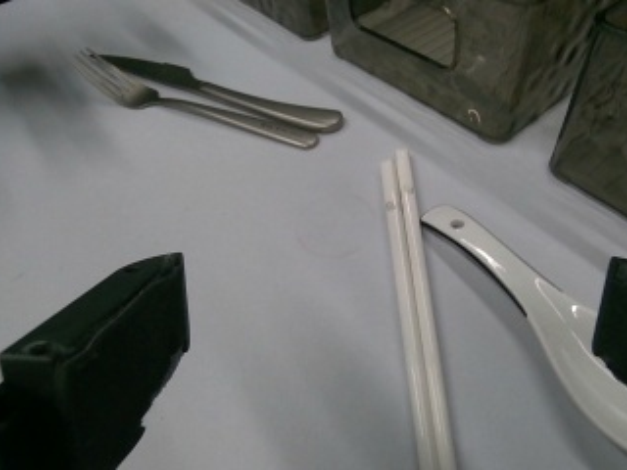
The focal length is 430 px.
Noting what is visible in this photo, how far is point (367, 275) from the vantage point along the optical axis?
189 millimetres

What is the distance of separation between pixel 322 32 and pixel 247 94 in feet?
0.287

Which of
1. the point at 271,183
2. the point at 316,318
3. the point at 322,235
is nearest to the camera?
the point at 316,318

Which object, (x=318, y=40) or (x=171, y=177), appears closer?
(x=171, y=177)

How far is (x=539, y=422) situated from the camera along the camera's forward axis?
0.140 metres

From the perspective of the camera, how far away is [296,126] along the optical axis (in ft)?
0.847

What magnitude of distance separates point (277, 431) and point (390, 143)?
6.20 inches

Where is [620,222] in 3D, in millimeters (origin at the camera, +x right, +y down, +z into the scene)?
(138, -6, 180)

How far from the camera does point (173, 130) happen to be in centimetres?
28.1

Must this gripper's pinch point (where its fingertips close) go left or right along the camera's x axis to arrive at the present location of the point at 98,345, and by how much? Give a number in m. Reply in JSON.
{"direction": "left", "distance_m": 0.048}

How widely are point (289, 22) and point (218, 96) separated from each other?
9.2 cm

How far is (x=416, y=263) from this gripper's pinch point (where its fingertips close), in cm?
8.0

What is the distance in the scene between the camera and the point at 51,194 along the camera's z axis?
26.3 cm

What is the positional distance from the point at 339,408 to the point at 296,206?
0.103 metres

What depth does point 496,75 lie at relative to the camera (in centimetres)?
19.5

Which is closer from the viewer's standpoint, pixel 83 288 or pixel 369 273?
pixel 369 273

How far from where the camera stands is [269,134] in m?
0.256

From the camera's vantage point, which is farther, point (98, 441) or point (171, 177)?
point (171, 177)

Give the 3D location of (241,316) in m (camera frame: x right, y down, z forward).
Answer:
(-0.031, 0.035, 0.188)

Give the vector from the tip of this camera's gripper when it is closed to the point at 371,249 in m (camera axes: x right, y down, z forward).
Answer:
(0.009, 0.000, 0.085)

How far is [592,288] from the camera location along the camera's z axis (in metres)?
0.164

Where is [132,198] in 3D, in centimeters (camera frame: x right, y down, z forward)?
(-10.2, -2.0, 24.8)

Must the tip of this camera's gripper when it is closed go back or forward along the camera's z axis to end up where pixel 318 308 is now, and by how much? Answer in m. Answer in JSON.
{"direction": "forward", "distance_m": 0.072}

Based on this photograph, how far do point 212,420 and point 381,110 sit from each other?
189 mm

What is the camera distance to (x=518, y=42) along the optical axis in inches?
6.94

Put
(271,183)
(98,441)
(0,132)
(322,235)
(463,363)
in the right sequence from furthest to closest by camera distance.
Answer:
(0,132) → (271,183) → (322,235) → (463,363) → (98,441)

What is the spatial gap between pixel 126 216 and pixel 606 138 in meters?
0.237
